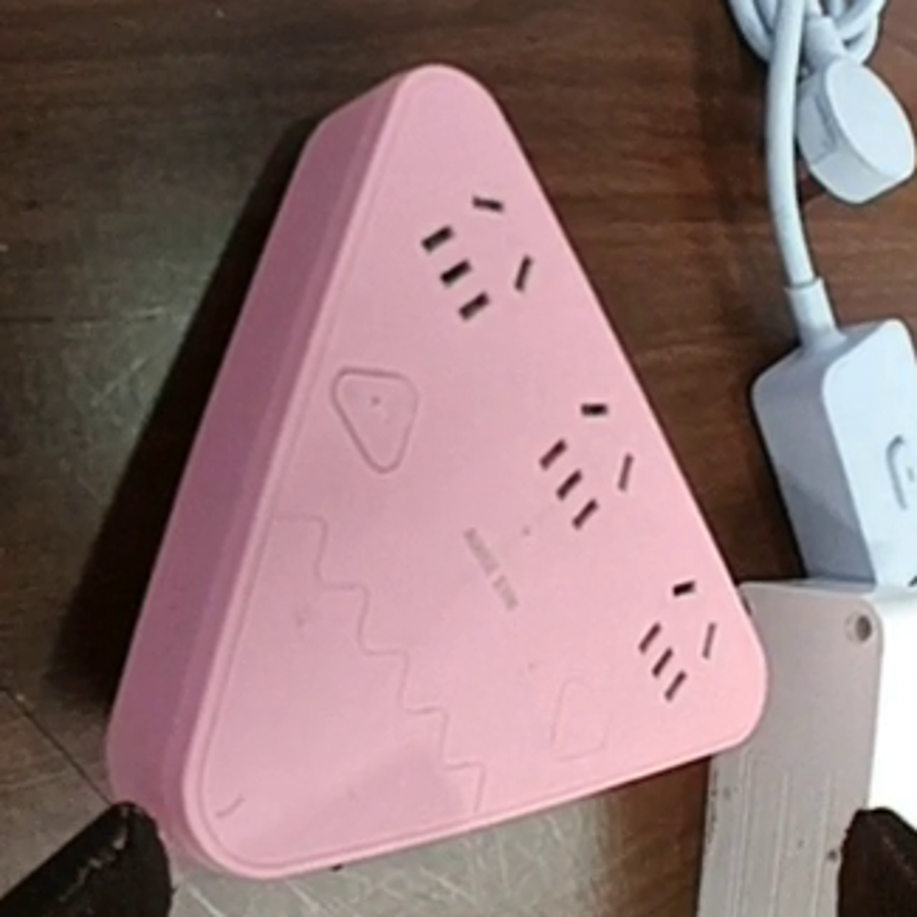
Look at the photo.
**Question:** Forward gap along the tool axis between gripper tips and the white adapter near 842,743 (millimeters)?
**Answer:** The white adapter near 842,743: 81 millimeters.

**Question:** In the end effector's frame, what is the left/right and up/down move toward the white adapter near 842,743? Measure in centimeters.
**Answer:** The in-plane displacement from the gripper axis to the white adapter near 842,743 amounts to 7.7 centimeters right and 7.0 centimeters down.

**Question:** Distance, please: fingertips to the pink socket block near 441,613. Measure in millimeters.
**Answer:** About 51 millimeters from the pink socket block near 441,613.

